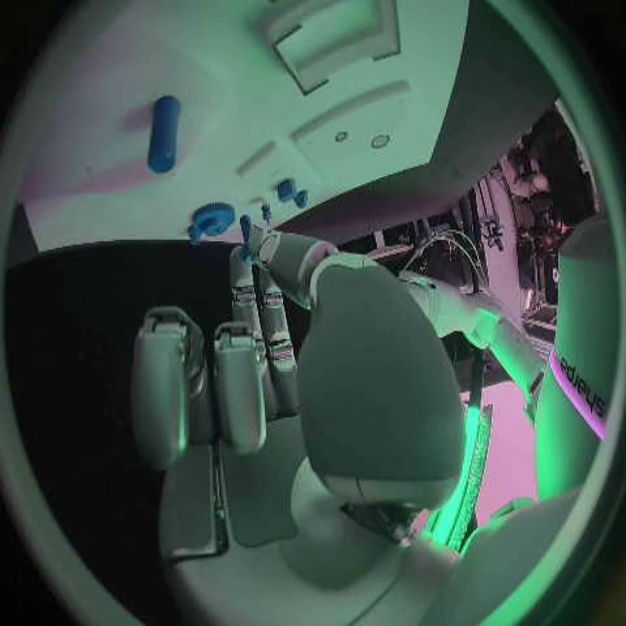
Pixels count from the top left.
Depth to point column 189, row 223, please. Answer in cm. Roughly 20.5 cm
distance from camera to point column 192, row 253? Answer in cm. Roughly 26.7 cm
need distance point column 213, row 204 to point column 164, row 187
Answer in cm. Roughly 7.1 cm
the depth at point column 277, row 159? Answer in cm. Roughly 15.6 cm
Can you tell me whether point column 385, row 185 or point column 213, row 204 is closer to the camera? Point column 213, row 204
Now find how far point column 254, row 197 is from point column 192, row 253. Answer in cm. Roughly 15.3 cm
Give me the depth of point column 164, row 187. Answer in cm. Roughly 12.1 cm
Depth of point column 254, row 197 from the viewer? Answer in cm. Roughly 21.3 cm
